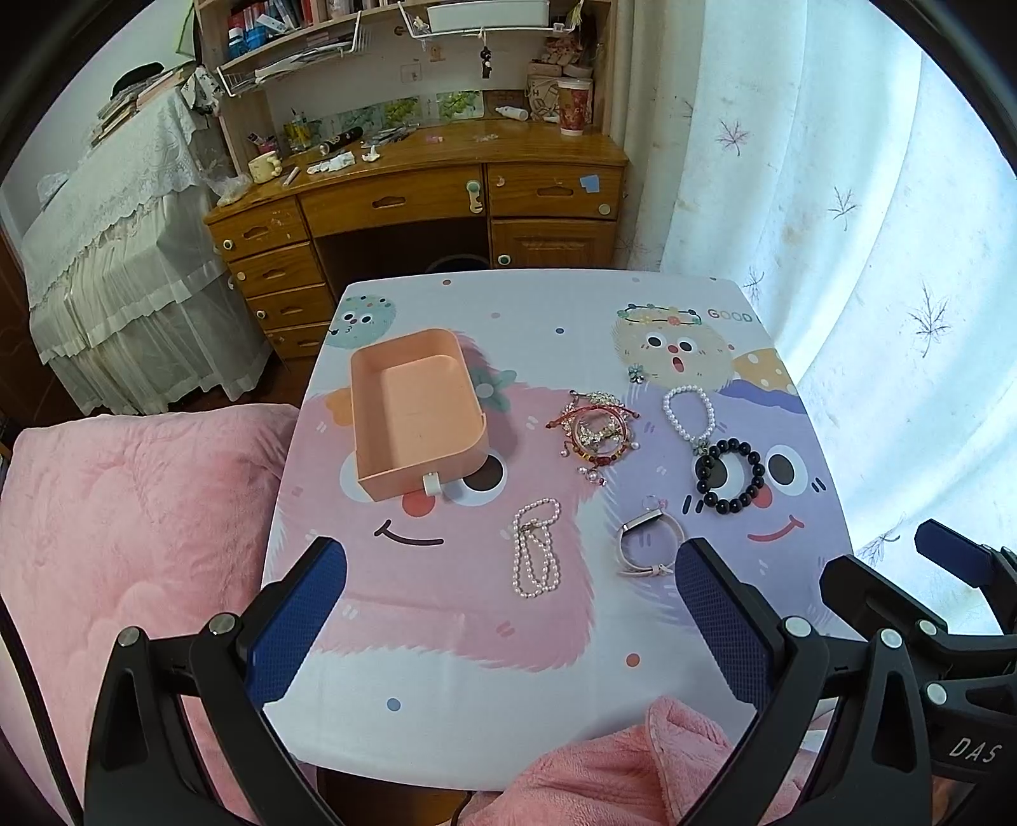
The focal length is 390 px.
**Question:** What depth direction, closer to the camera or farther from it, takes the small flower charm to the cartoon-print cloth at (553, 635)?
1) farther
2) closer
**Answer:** 2)

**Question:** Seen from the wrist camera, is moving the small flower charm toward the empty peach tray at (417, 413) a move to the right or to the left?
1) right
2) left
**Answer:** 2)

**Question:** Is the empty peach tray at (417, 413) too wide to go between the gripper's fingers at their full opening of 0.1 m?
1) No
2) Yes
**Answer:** 2)

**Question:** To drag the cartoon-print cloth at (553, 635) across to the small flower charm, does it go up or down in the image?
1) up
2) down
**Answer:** 1)

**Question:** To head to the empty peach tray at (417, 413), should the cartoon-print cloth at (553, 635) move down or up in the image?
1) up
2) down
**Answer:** 1)

